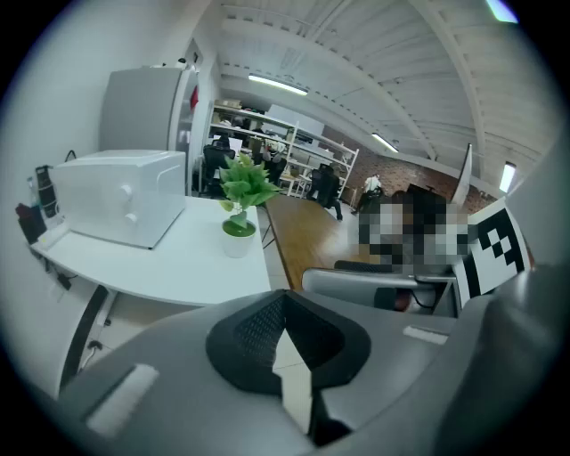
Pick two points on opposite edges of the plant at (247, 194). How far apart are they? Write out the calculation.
True span ≈ 13.2 cm
Edges: (225, 194), (275, 194)
Span in the image = 275 − 225 = 50 px
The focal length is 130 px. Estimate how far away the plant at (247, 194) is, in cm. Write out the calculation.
Distance from the camera = focal length × true span / span in the image = 130 × 13.2 / 50 = 34.3 cm
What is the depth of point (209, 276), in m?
0.33
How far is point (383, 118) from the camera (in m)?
2.62
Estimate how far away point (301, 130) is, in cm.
302.3
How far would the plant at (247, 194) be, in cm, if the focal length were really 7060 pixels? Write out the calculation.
Distance from the camera = focal length × true span / span in the image = 7060 × 13.2 / 50 = 1863.8 cm
